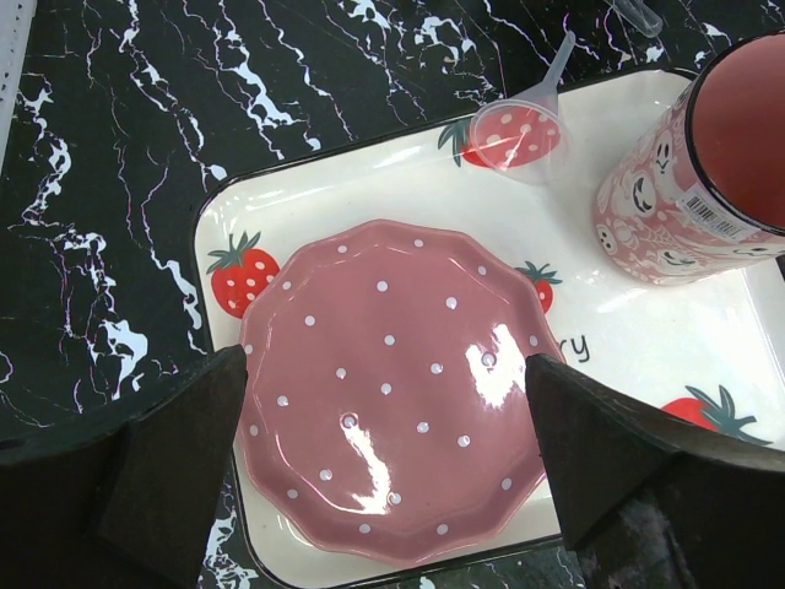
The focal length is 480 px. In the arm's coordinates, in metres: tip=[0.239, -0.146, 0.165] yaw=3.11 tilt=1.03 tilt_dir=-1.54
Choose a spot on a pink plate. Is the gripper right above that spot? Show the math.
Pink plate: pixel (388, 438)
Going straight down, the gripper lands at: (410, 369)
Offset right in the picture: about -0.013 m
Offset up in the picture: about -0.041 m
Picture right, in the arm's axes = (cos(yaw), sin(yaw)) = (cos(3.11), sin(3.11)) = (-1.000, 0.032)
Picture up, in the arm's axes = (-sin(yaw), cos(yaw)) = (-0.032, -1.000)
Move = offset right * picture right + offset up * picture up = -0.013 * (-1.000, 0.032) + (-0.041) * (-0.032, -1.000) = (0.014, 0.041) m
Goal = tip + move = (0.239, -0.146) + (0.014, 0.041) = (0.253, -0.105) m
Length of the move = sqrt(0.014^2 + 0.041^2) = 0.043 m
Lined up (within 0.02 m)? 0.043 >= 0.02, so no
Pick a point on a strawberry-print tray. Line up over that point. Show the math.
Strawberry-print tray: pixel (696, 350)
Going straight down, the gripper lands at: (410, 369)
Offset right in the picture: about 0.172 m
Offset up in the picture: about 0.013 m
Picture right, in the arm's axes = (cos(yaw), sin(yaw)) = (cos(3.11), sin(3.11)) = (-1.000, 0.032)
Picture up, in the arm's axes = (-sin(yaw), cos(yaw)) = (-0.032, -1.000)
Move = offset right * picture right + offset up * picture up = 0.172 * (-1.000, 0.032) + 0.013 * (-0.032, -1.000) = (-0.172, -0.007) m
Goal = tip + move = (0.239, -0.146) + (-0.172, -0.007) = (0.067, -0.153) m
Length of the move = sqrt((-0.172)^2 + (-0.007)^2) = 0.172 m
Lined up before moving (within 0.02 m)? 0.172 >= 0.02, so no
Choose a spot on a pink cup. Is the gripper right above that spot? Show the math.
Pink cup: pixel (691, 207)
Going straight down, the gripper lands at: (410, 369)
Offset right in the picture: about 0.121 m
Offset up in the picture: about 0.066 m
Picture right, in the arm's axes = (cos(yaw), sin(yaw)) = (cos(3.11), sin(3.11)) = (-1.000, 0.032)
Picture up, in the arm's axes = (-sin(yaw), cos(yaw)) = (-0.032, -1.000)
Move = offset right * picture right + offset up * picture up = 0.121 * (-1.000, 0.032) + 0.066 * (-0.032, -1.000) = (-0.123, -0.062) m
Goal = tip + move = (0.239, -0.146) + (-0.123, -0.062) = (0.116, -0.208) m
Length of the move = sqrt((-0.123)^2 + (-0.062)^2) = 0.138 m
Lined up (within 0.02 m)? 0.138 >= 0.02, so no
